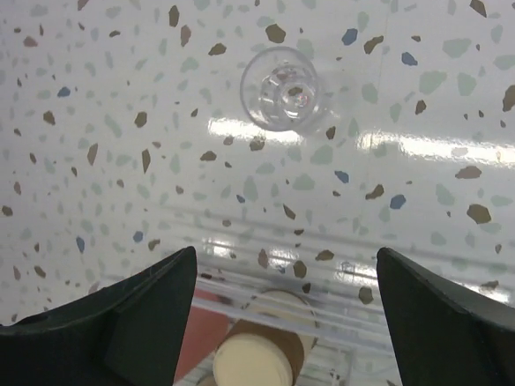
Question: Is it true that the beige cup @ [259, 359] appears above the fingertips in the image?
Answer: no

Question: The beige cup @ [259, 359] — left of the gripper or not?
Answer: yes

